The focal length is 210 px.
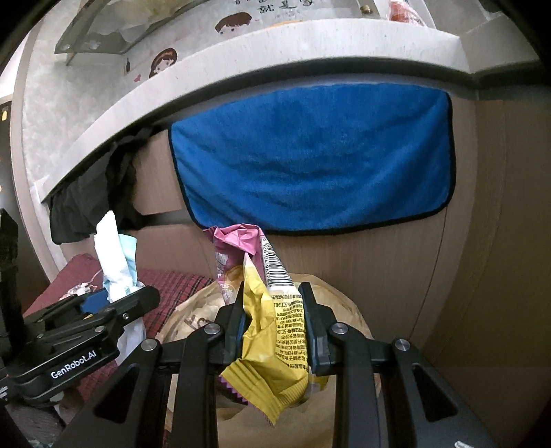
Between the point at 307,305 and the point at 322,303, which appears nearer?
the point at 307,305

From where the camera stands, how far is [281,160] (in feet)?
0.74

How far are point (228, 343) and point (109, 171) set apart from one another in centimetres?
32.2

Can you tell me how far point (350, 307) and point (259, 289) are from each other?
0.17 metres

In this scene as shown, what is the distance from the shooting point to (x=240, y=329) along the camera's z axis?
8.3cm

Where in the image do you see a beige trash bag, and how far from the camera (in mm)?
(340,303), 237 mm

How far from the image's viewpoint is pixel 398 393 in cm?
4.6

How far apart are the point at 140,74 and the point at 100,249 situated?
1.19 meters

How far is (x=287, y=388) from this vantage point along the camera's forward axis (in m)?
0.07

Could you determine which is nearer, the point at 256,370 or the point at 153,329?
the point at 256,370

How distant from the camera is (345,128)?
7.57 inches

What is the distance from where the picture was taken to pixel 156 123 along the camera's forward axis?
253 mm

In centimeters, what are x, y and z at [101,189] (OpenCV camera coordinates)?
(-33.1, -8.6, 30.0)

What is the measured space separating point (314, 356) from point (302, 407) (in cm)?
11.8

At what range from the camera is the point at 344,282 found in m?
0.29

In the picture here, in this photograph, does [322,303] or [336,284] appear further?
[336,284]

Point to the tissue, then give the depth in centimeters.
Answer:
(114,251), 12.9 centimeters

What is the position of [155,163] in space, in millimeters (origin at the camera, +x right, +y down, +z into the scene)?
(-185, -109, 281)

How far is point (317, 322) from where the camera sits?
0.09 m
